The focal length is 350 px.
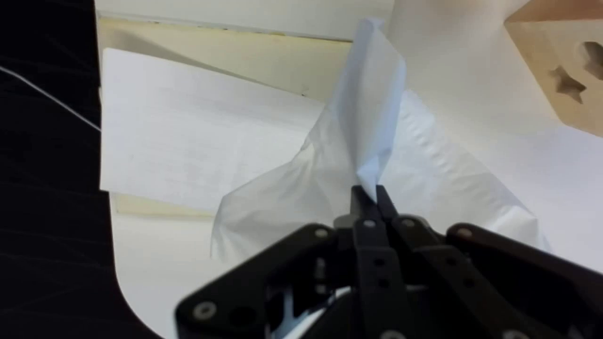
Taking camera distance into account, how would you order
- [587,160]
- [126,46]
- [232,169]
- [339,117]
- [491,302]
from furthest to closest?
1. [587,160]
2. [232,169]
3. [126,46]
4. [339,117]
5. [491,302]

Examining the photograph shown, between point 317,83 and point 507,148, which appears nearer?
point 317,83

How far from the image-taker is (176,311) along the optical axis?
84mm

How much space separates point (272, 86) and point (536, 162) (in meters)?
0.320

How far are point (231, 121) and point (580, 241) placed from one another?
0.468 metres

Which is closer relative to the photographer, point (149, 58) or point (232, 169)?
point (149, 58)

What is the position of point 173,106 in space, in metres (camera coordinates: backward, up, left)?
(-0.318, 0.059, 0.120)

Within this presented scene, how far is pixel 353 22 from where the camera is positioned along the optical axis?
0.302m

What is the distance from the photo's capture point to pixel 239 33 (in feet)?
0.982

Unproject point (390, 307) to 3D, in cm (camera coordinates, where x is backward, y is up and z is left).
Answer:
(-7.8, -3.1, -1.9)

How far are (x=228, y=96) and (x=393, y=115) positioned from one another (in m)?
0.202

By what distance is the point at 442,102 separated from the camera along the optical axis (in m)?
0.364

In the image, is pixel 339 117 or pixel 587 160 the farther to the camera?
pixel 587 160

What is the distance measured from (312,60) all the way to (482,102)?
0.636 ft

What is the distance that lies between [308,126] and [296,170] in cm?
16.6

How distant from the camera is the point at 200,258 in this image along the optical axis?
41.4 centimetres

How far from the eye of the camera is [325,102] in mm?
334

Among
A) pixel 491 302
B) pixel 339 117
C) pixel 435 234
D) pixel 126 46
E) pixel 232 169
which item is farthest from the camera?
pixel 232 169

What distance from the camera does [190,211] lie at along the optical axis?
0.378 metres

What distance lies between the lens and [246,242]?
18.6 cm

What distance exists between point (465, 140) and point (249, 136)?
0.240m

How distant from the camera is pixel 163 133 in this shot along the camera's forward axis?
1.073 feet

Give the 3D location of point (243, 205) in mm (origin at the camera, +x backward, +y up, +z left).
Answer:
(-190, -19, 33)
